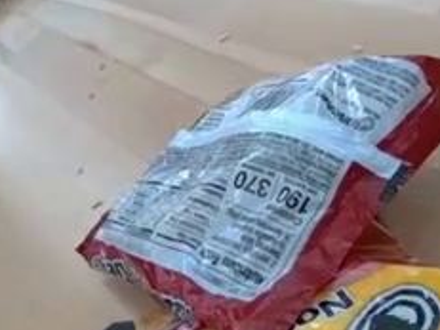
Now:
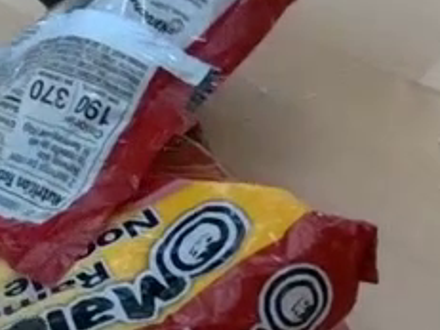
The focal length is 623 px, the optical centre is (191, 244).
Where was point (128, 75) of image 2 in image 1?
[326, 169]
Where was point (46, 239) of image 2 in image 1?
[254, 316]
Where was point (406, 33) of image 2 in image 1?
out of view
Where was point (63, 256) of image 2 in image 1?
out of view
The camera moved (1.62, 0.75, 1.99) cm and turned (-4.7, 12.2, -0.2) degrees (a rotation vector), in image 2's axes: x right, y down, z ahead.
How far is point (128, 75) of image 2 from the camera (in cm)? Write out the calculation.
Same point in image 1: (326, 169)
Lens distortion: small
With the camera's turn undone = (326, 169) rotated by (4.7, -12.2, 0.2) degrees = (192, 119)
Disparity in x = 192 - 128 = 64 px
Pixels from centre = 192 - 191 = 1 px
Depth = (focal length × move right - pixels from centre × move ahead) / disparity = (623 × 1.62 - 1 × 1.99) / 64 = (1009.26 - 1.99) / 64 = 1007.27 / 64 = 15.7 cm
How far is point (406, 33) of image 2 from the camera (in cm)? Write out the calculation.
Same point in image 1: out of view, so can't triangulate
Depth ≈ 22.6 cm
